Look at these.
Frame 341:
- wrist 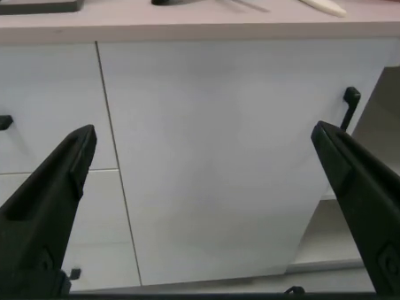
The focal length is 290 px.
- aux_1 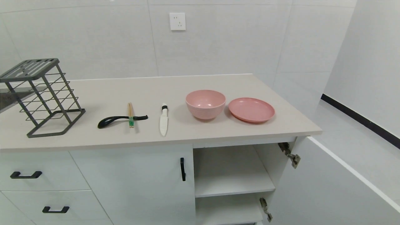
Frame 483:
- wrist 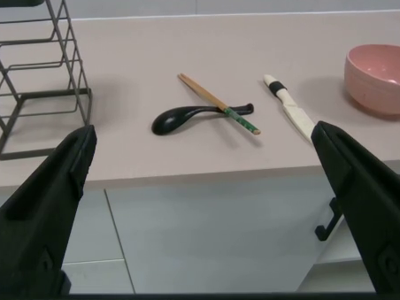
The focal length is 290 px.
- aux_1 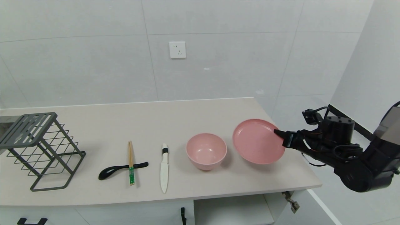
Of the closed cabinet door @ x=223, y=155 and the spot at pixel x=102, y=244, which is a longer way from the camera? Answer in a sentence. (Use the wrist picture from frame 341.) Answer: Seen from the camera, of the closed cabinet door @ x=223, y=155 and the spot at pixel x=102, y=244 the further one is the spot at pixel x=102, y=244.
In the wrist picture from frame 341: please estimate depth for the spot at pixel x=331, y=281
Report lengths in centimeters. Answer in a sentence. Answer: The camera depth at the spot at pixel x=331, y=281 is 90.5 cm.
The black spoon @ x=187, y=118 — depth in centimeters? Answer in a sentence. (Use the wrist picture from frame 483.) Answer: Looking through the camera, the black spoon @ x=187, y=118 is about 42.7 cm away.
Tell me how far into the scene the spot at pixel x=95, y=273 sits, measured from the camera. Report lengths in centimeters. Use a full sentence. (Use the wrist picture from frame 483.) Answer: The distance between the camera and the spot at pixel x=95, y=273 comes out to 54.9 cm.
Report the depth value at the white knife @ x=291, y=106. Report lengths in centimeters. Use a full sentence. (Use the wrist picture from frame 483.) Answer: The distance between the camera and the white knife @ x=291, y=106 comes out to 47.5 cm.
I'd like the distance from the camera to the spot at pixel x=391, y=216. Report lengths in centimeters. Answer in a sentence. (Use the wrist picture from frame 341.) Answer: The estimated depth of the spot at pixel x=391, y=216 from the camera is 8.4 cm.
